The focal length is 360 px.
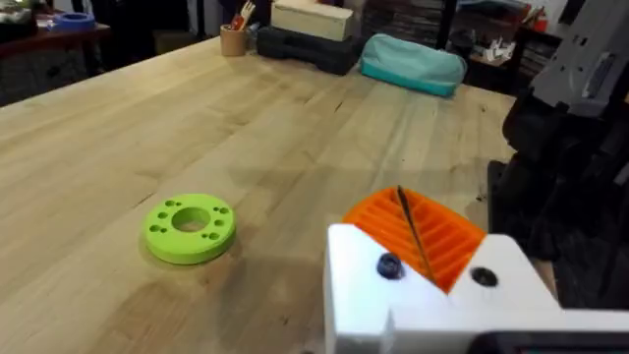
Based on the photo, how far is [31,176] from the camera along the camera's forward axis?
0.412 m

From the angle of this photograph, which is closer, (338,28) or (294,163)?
(294,163)

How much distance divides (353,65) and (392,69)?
11.5cm

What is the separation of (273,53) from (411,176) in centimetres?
51.1

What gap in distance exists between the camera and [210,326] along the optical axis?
0.960 ft

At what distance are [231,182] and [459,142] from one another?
1.343 feet

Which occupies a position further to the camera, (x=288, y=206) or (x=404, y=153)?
(x=404, y=153)

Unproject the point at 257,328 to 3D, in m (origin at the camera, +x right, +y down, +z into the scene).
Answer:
(-0.045, 0.123, 0.297)

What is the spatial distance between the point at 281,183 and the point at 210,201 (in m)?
0.106

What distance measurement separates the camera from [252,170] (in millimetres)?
478

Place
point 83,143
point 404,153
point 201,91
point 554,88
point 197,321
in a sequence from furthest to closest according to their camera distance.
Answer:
point 201,91 → point 404,153 → point 83,143 → point 554,88 → point 197,321

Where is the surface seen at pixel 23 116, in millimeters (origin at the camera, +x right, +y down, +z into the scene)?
(-413, -92, 511)

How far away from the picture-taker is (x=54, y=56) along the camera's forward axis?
8.351ft

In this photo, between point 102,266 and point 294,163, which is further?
point 294,163

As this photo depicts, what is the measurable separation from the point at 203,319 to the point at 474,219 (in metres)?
0.341

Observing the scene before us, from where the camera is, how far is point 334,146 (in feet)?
1.841

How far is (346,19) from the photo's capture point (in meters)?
0.829

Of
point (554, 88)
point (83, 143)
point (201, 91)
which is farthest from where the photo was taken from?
point (201, 91)

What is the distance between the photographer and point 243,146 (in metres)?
0.526

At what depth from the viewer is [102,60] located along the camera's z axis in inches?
85.07

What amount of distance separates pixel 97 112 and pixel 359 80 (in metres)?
0.529

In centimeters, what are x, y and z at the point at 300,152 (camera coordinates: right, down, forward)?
(-1.7, -4.1, 53.1)

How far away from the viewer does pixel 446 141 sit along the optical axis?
624 millimetres
